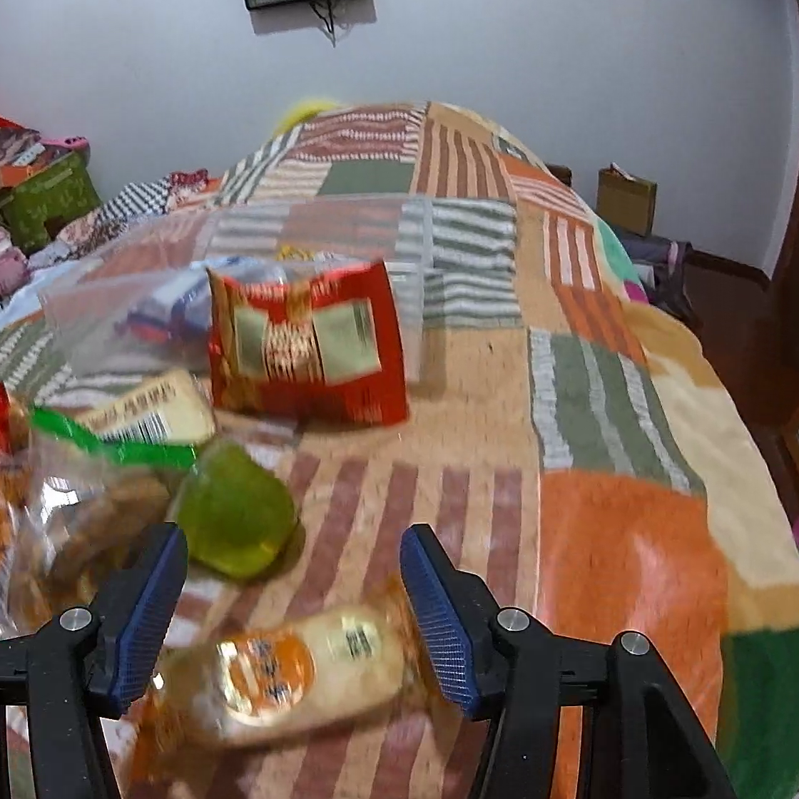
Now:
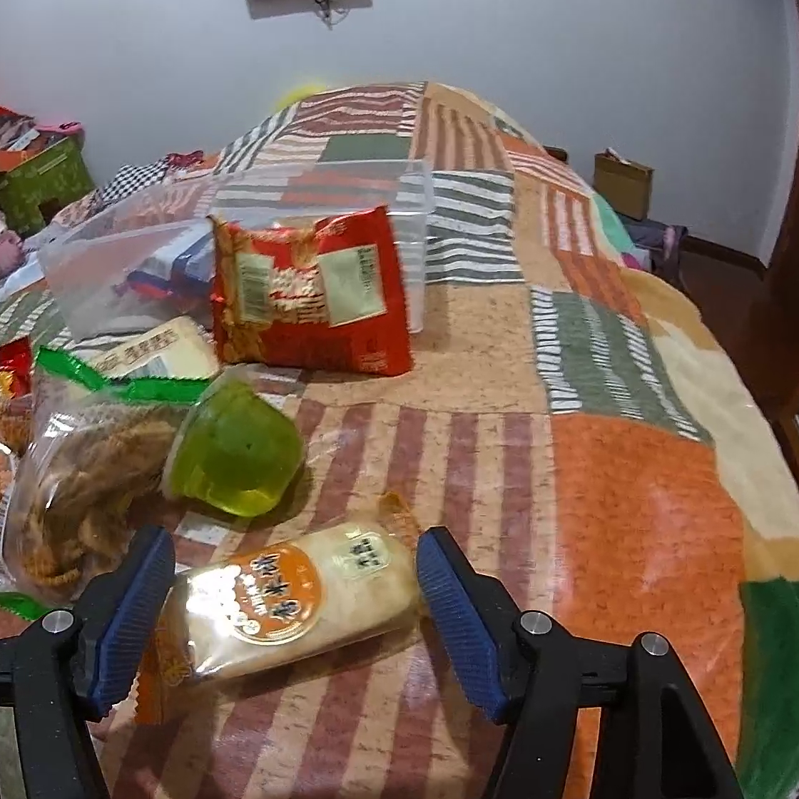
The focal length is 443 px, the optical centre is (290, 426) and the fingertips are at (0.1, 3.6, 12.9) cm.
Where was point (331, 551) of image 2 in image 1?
[325, 637]
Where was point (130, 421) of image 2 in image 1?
[125, 484]
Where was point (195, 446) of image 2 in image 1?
[190, 508]
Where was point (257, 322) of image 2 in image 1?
[253, 376]
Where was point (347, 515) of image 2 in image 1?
[337, 576]
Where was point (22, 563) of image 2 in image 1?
[25, 619]
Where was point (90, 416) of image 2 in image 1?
[85, 479]
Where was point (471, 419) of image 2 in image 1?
[463, 476]
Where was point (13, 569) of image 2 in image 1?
[17, 622]
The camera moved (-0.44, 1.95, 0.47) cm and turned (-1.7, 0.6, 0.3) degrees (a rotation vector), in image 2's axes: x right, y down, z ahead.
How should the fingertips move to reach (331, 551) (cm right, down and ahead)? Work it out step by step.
Match in image 1: (325, 637)
Lens distortion: too large to triangulate
Estimated depth: about 12.3 cm
Right of the camera = (x - centre x) * depth / focal length = (331 - 290) * 12.3 / 443 = 1.1 cm
Down from the camera = (y - centre y) * depth / focal length = (551 - 426) * 12.3 / 443 = 3.5 cm
From the fingertips = (right, down, depth) - fingertips = (1.1, 3.5, 12.3) - (0.1, 3.6, 12.9) = (1.0, -0.1, -0.6) cm
Would closing now pinch that exact spot? yes
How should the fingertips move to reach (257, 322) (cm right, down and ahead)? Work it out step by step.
Match in image 1: (253, 376)
Lens distortion: small
With the camera's turn undone = (253, 376) rotated by (1.7, -0.6, -0.3) degrees = (248, 363)
Disparity in y = 363 - 322 = 41 px
Pixels from centre = 363 - 426 = -63 px
Depth = (focal length * move down - pixels from centre * move ahead) / disparity = (443 * 1.95 - (-63) * 0.47) / 41 = (863.85 - (-29.61)) / 41 = 893.46 / 41 = 21.8 cm
Right of the camera: about -1.7 cm
Down from the camera: about -5.3 cm
From the fingertips = (right, down, depth) - fingertips = (-1.7, -5.3, 21.8) - (0.1, 3.6, 12.9) = (-1.8, -8.9, 8.9) cm
Would closing now pinch that exact spot? no
